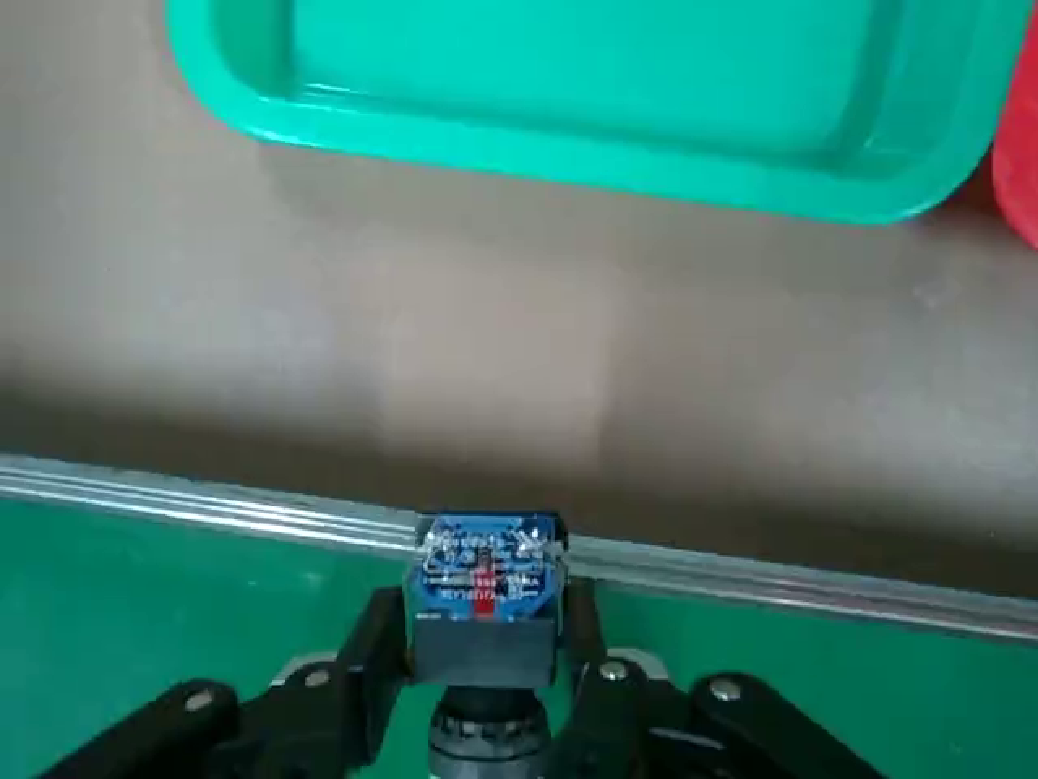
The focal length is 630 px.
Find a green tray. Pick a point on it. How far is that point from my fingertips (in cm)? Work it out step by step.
Where the fingertips would meet: at (486, 612), depth ≈ 15.6 cm
Green tray: at (827, 109), depth ≈ 22.1 cm
Ahead = object depth − fingertip depth = 22.1 − 15.6 = 6.5 cm
Right of the fingertips ≈ 11.8 cm
Down from the fingertips ≈ -15.5 cm
Straight-line distance = √(ahead² + right² + down²) = √(6.5² + 11.8² + (-15.5)²) = 20.5 cm
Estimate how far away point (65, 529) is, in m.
0.193
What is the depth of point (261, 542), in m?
0.191
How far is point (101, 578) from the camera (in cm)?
19.6
